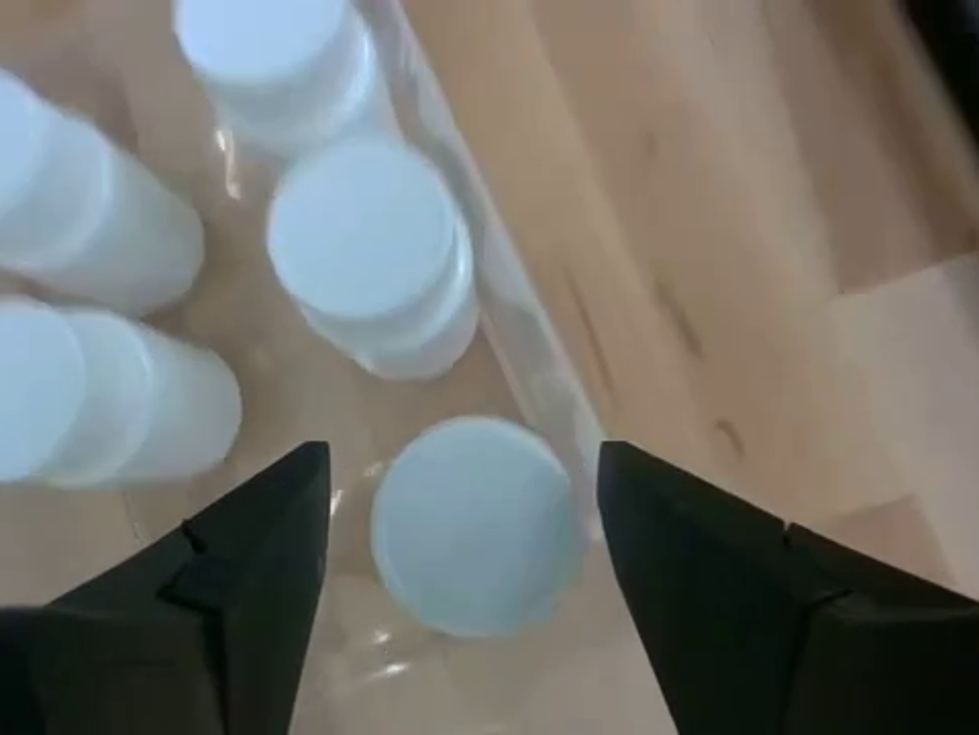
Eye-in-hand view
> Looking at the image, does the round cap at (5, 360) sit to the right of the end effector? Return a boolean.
false
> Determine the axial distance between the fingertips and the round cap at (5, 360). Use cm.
2.6 cm
